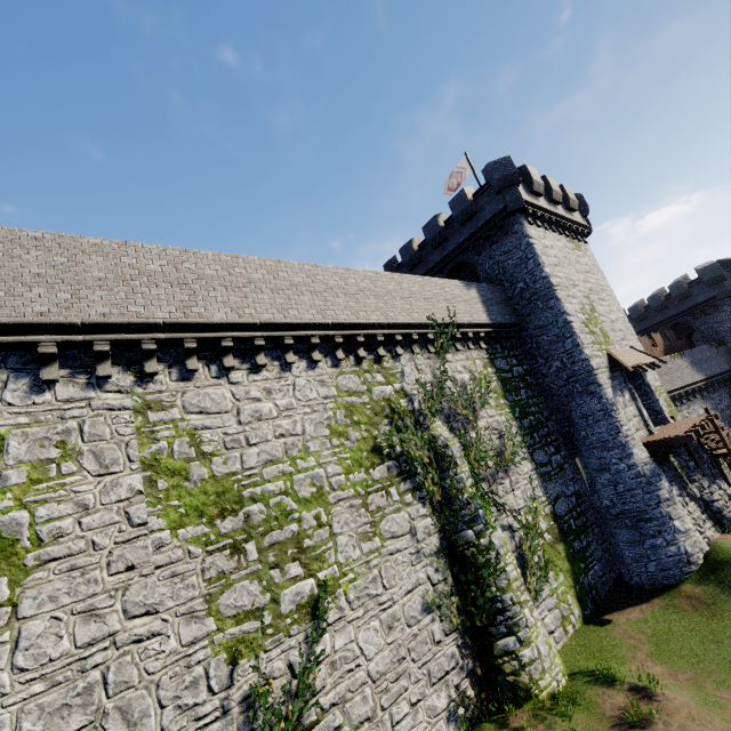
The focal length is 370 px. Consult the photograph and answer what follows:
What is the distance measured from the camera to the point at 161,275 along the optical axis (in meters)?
10.3

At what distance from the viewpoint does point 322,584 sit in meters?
10.0

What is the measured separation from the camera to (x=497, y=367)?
19172 millimetres

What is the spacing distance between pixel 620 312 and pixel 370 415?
21.6m

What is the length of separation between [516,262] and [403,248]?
338 inches

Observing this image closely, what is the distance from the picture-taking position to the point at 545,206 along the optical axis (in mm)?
22938

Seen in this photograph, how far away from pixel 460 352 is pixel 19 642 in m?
16.6

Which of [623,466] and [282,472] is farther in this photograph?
[623,466]

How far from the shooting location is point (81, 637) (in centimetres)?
709

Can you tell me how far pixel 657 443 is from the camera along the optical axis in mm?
17688

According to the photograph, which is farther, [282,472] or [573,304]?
[573,304]

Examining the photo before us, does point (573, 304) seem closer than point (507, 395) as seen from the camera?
No

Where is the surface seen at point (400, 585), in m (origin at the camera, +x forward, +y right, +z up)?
(11.30, 1.08, -6.80)

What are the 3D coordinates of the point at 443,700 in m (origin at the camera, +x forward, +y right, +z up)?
(10.68, 2.29, -9.80)

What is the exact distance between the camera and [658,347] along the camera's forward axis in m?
30.5

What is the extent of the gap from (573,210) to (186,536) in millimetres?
29664

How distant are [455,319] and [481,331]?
2.05 meters

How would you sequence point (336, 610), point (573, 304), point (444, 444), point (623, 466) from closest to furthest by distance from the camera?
point (336, 610), point (444, 444), point (623, 466), point (573, 304)

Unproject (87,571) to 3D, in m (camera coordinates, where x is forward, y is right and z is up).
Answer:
(7.49, -5.70, -4.23)

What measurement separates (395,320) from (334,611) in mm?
10285

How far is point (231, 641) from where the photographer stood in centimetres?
839

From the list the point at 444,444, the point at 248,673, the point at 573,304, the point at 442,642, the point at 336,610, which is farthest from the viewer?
the point at 573,304

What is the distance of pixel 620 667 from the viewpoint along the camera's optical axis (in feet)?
40.9
